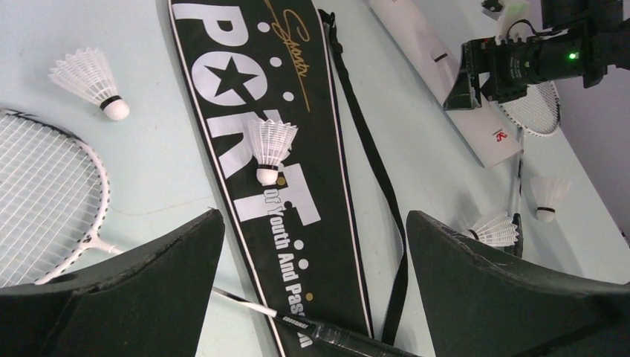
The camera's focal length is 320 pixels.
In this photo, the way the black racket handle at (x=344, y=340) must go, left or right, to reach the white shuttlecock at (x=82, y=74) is left.
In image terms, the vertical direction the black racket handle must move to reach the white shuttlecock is up.
